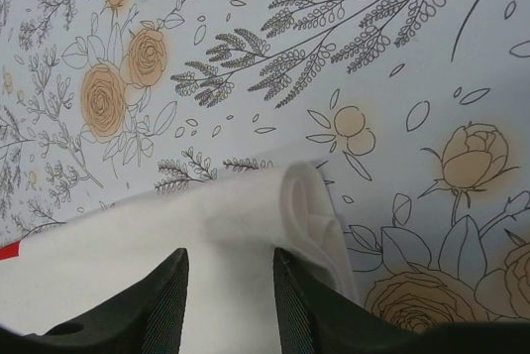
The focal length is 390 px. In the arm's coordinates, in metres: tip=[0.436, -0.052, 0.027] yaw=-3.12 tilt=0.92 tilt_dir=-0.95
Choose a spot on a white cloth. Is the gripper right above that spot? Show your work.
White cloth: pixel (230, 222)
Going straight down, the gripper lands at: (248, 250)
Gap right in the image ≈ -0.007 m
Gap up in the image ≈ 0.011 m
Image right, in the arm's axes = (cos(yaw), sin(yaw)) = (cos(-3.12), sin(-3.12)) = (-1.000, -0.022)
Image up, in the arm's axes = (-sin(yaw), cos(yaw)) = (0.022, -1.000)
Move = gap right × image right + gap up × image up = -0.007 × (-1.000, -0.022) + 0.011 × (0.022, -1.000) = (0.007, -0.011) m
Goal = tip + move = (0.436, -0.052) + (0.007, -0.011) = (0.443, -0.063) m
Length of the move = √(0.007² + (-0.011)²) = 0.013 m
Lined up (within 0.02 m)? 0.013 < 0.02, so yes
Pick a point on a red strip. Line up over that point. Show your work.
Red strip: pixel (10, 251)
Going straight down, the gripper lands at: (248, 250)
Gap right in the image ≈ -0.223 m
Gap up in the image ≈ -0.037 m
Image right, in the arm's axes = (cos(yaw), sin(yaw)) = (cos(-3.12), sin(-3.12)) = (-1.000, -0.022)
Image up, in the arm's axes = (-sin(yaw), cos(yaw)) = (0.022, -1.000)
Move = gap right × image right + gap up × image up = -0.223 × (-1.000, -0.022) + (-0.037) × (0.022, -1.000) = (0.222, 0.042) m
Goal = tip + move = (0.436, -0.052) + (0.222, 0.042) = (0.658, -0.010) m
Length of the move = √(0.222² + 0.042²) = 0.226 m
Lined up before moving (within 0.02 m)? 0.226 ≥ 0.02, so no
